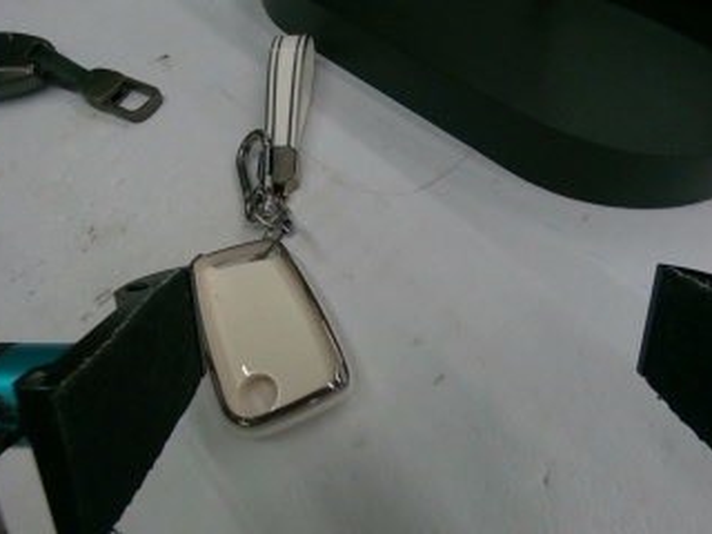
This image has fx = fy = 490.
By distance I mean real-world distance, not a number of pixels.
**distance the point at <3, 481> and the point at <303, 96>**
18.0 centimeters

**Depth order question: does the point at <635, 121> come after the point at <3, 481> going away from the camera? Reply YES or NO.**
YES

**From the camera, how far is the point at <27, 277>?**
19.3 centimeters

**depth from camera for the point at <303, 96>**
22.1 centimeters

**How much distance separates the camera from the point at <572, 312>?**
16.6 centimeters

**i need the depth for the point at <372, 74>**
22.8 centimeters

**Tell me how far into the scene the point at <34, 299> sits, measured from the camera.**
18.7 centimeters

